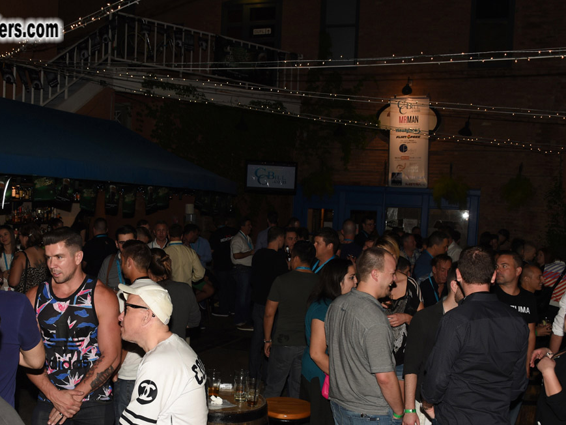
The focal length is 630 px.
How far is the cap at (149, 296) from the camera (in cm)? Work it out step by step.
Edges: (118, 284), (168, 321)
Physical size: about 26.9 cm
Size in pixels = sqrt((168 - 118)^2 + (321 - 284)^2) = 62 px
Distance = focal length * physical size / size in pixels = 630 * 26.9 / 62 = 273.3 cm
